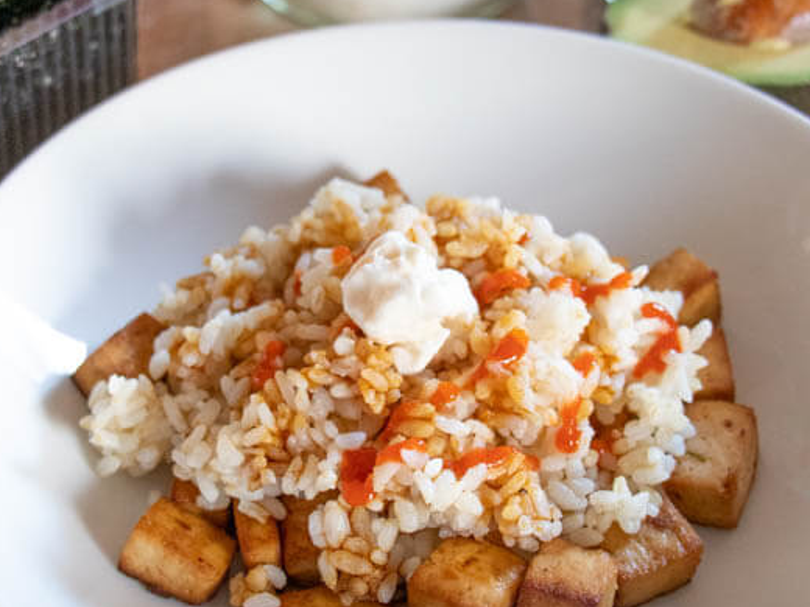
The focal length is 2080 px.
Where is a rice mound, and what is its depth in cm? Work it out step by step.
Position in the image: (427, 431)
Endpoints: (91, 399), (698, 385)
Size in the image = sqrt((698 - 91)^2 + (399 - 385)^2) = 607 px
Physical size: about 13.2 cm
Depth = focal length * physical size / size in the image = 2080 * 13.2 / 607 = 45.2 cm
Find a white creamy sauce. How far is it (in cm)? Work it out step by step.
Position in the image: (405, 299)
Endpoints: (363, 254), (444, 341)
Size in the image = sqrt((444 - 363)^2 + (341 - 254)^2) = 119 px
Physical size: about 2.5 cm
Depth = focal length * physical size / size in the image = 2080 * 2.5 / 119 = 43.7 cm
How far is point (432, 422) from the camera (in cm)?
44.1
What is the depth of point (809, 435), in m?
0.46
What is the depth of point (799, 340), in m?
0.48
